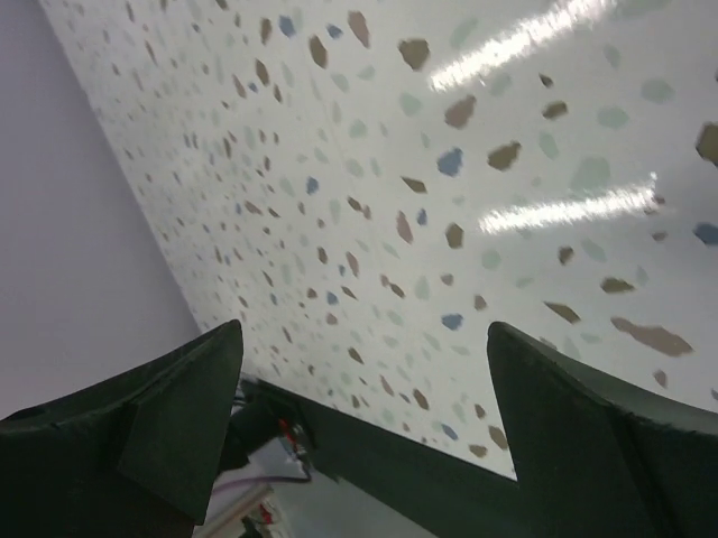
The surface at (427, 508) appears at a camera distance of 41.5 centimeters.
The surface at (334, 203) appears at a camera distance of 32.2 centimeters.
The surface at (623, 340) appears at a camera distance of 20.0 centimeters.
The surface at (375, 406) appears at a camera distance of 41.5 centimeters.
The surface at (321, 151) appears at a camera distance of 30.8 centimeters.
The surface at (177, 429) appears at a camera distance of 9.6 centimeters.
